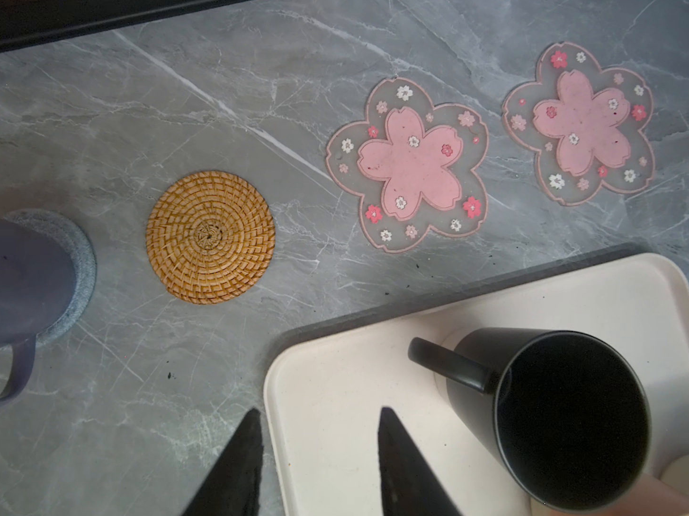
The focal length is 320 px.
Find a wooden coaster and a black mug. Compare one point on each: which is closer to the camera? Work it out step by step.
Wooden coaster: pixel (210, 230), depth ≈ 27.3 cm
Black mug: pixel (545, 391), depth ≈ 23.1 cm
Compare the depths: 23.1 < 27.3
Closer: black mug
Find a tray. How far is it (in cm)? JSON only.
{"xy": [333, 378], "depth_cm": 26.5}
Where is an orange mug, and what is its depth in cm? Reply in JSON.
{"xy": [652, 510], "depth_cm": 18.8}
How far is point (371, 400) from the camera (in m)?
0.265
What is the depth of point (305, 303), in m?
0.274
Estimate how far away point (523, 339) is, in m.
0.182
